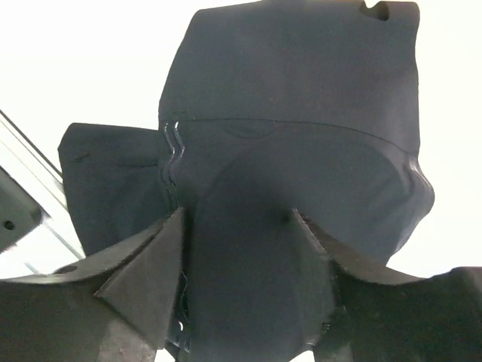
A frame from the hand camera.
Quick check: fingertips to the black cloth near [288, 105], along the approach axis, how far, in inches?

2.1

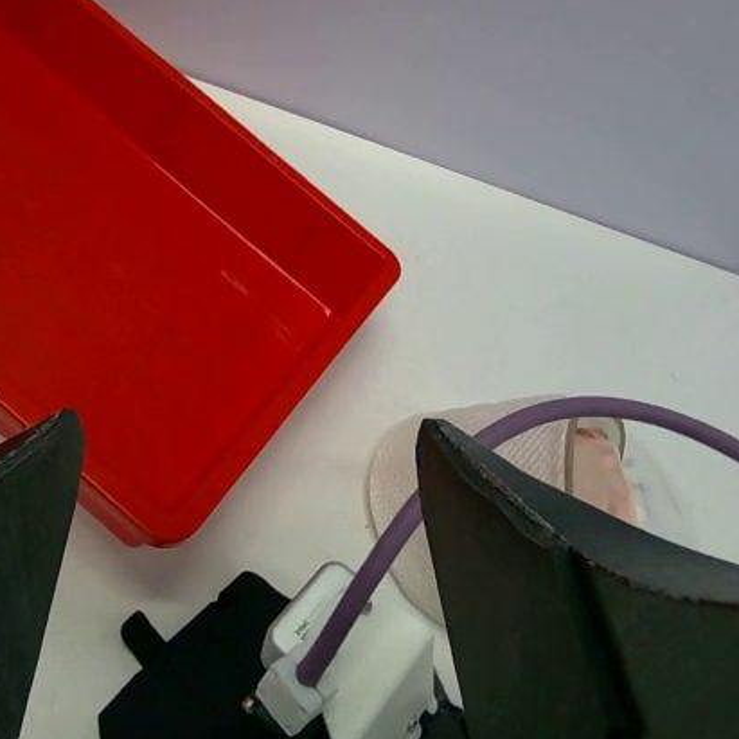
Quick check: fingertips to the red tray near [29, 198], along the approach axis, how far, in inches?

12.9

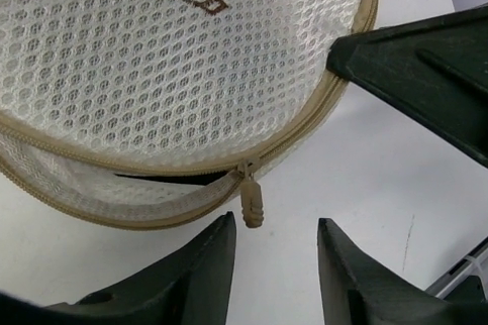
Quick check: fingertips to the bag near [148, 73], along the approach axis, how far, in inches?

0.8

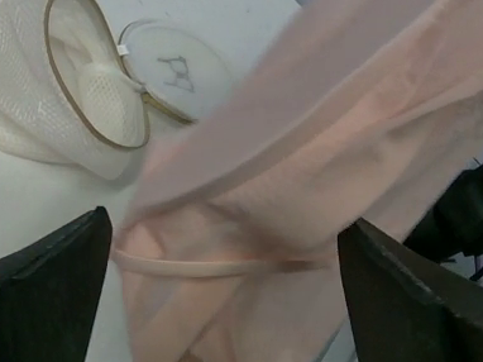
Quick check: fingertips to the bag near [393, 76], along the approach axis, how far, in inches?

1.0

